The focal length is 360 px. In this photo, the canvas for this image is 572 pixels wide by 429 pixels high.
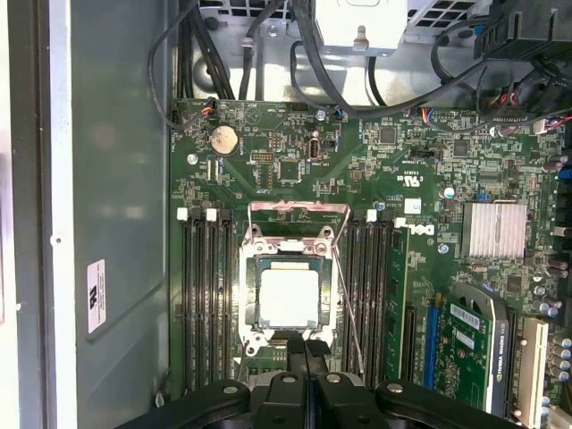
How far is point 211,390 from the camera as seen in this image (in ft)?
0.335

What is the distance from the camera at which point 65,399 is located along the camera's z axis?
122mm

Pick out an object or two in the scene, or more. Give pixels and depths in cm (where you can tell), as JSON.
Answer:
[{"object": "green motherboard", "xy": [269, 152], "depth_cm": 26.8}, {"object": "thin wire lever", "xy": [349, 310]}, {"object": "small flat square cpu", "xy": [288, 297], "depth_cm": 26.8}, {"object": "square black-framed socket", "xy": [252, 267], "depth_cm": 27.2}]

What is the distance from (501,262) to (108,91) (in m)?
0.299

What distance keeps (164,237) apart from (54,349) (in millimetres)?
144

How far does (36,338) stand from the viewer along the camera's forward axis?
119mm

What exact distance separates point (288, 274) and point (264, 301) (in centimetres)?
2.7

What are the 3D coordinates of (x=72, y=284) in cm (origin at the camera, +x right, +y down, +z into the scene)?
(-7.2, 2.2, 12.0)

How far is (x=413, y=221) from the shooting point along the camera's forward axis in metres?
0.277

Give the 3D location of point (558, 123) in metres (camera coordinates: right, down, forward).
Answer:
(0.214, -0.075, 0.274)

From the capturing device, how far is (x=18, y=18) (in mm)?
111

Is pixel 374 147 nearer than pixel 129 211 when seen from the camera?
No

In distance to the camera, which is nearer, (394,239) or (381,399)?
(381,399)

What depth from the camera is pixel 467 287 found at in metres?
0.240

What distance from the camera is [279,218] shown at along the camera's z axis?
0.891 feet

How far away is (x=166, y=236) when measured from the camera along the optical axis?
0.265 m

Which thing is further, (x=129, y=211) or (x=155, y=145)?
(x=155, y=145)

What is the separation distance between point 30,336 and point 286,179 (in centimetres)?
18.8
